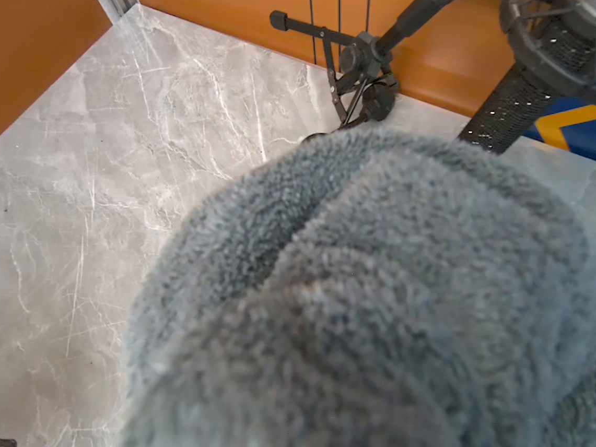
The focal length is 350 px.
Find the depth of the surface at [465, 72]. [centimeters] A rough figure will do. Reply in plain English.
In camera coordinates, the surface at [465, 72] has a depth of 39 centimeters.
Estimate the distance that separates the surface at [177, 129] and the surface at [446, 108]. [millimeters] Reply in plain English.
Straight-line distance, the surface at [177, 129] to the surface at [446, 108]: 334 millimeters.
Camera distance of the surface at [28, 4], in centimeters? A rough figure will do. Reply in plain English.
The depth of the surface at [28, 4] is 50 centimeters.
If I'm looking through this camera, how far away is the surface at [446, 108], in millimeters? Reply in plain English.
The camera is separated from the surface at [446, 108] by 433 millimeters.
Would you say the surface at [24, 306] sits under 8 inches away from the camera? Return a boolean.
false
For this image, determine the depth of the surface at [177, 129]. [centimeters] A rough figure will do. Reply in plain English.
The camera is separated from the surface at [177, 129] by 45 centimeters.
